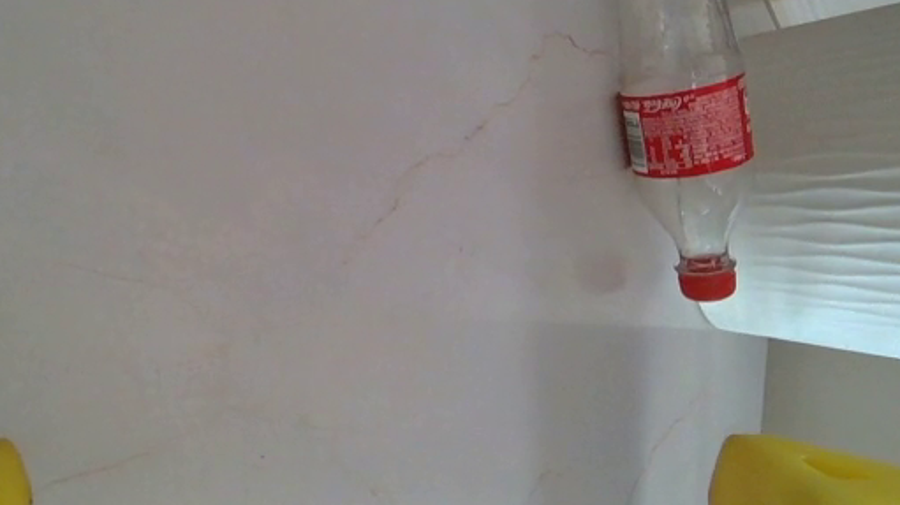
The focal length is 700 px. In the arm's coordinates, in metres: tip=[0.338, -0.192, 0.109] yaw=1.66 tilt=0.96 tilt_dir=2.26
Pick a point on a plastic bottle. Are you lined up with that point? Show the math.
Plastic bottle: pixel (686, 118)
Spot straight below the gripper: (51, 384)
Gap right in the picture ≈ 0.281 m
Gap up in the picture ≈ 0.087 m
Picture right, in the arm's axes = (cos(yaw), sin(yaw)) = (cos(1.66), sin(1.66)) = (-0.089, 0.996)
Picture up, in the arm's axes = (-sin(yaw), cos(yaw)) = (-0.996, -0.089)
Move = gap right * picture right + gap up * picture up = 0.281 * (-0.089, 0.996) + 0.087 * (-0.996, -0.089) = (-0.112, 0.272) m
Goal = tip + move = (0.338, -0.192) + (-0.112, 0.272) = (0.226, 0.080) m
Length of the move = sqrt((-0.112)^2 + 0.272^2) = 0.294 m
Lined up (within 0.02 m)? 0.294 >= 0.02, so no
